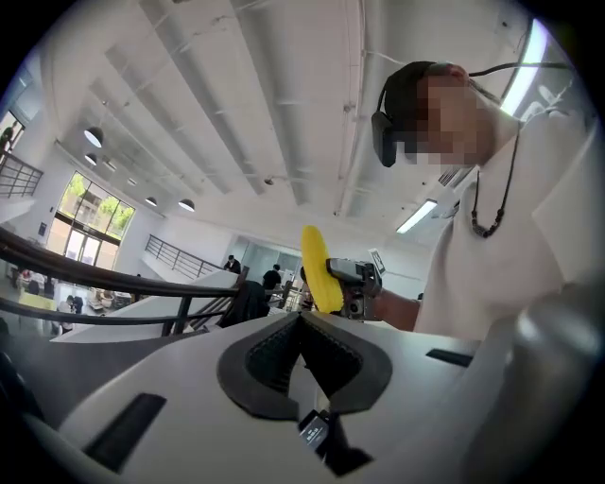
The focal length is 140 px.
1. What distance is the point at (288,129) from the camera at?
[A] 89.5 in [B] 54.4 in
[A]
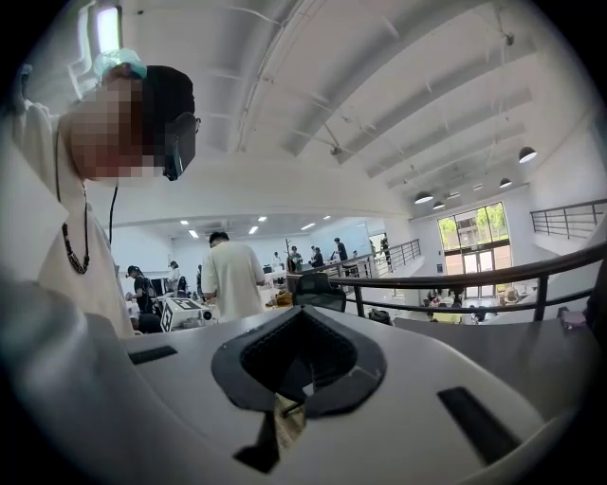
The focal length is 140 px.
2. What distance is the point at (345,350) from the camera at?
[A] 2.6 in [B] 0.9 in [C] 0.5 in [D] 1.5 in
[A]
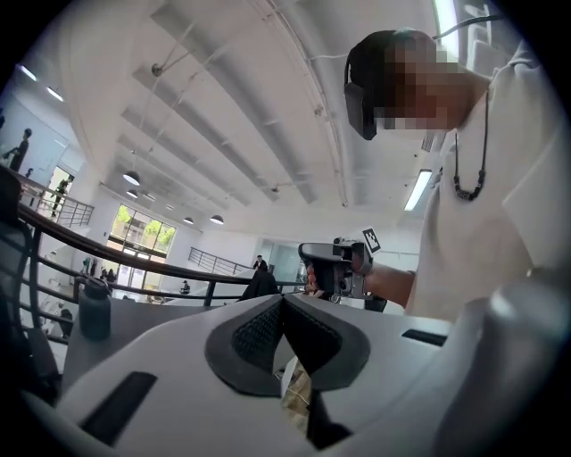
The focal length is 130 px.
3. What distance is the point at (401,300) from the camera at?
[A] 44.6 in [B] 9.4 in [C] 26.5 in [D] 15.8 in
[B]
